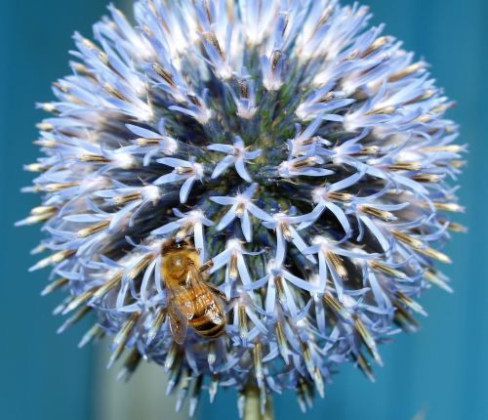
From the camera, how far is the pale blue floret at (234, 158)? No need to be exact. 12 cm
